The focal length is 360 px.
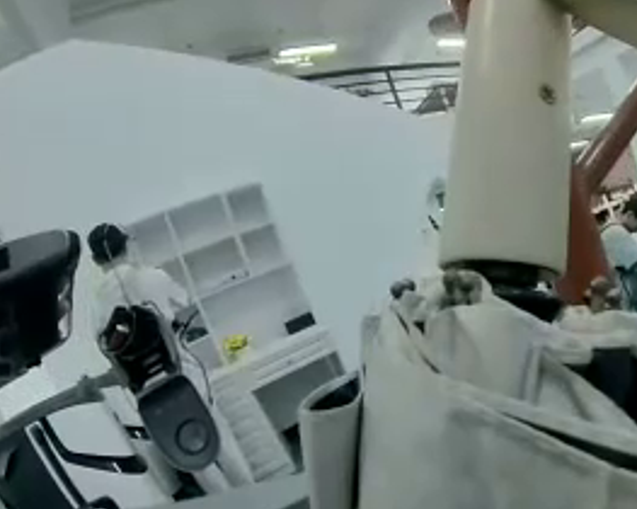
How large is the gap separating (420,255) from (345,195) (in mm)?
785

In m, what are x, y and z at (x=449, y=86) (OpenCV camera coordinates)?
(1.709, -2.516, 4.976)

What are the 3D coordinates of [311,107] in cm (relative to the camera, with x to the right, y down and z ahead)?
(-10.6, -114.0, 298.1)

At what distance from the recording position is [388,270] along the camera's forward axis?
2935 millimetres

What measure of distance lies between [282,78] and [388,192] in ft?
4.047

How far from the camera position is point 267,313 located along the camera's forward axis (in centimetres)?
275.1

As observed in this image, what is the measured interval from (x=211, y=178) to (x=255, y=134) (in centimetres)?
44.5

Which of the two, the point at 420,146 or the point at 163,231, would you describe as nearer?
the point at 163,231

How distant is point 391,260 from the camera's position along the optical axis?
2.945m

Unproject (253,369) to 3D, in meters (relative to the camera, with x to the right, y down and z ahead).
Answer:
(-0.407, 0.659, 2.253)

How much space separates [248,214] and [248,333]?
807mm

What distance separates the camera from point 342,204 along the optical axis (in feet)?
9.575

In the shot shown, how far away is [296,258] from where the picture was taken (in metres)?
2.786

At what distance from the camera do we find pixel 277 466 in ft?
7.244

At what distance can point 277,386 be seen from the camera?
2.749m

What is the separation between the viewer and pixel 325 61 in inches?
290.97

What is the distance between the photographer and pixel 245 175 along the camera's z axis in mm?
2791

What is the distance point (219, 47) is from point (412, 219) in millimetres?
5697

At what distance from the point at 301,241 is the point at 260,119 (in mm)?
953
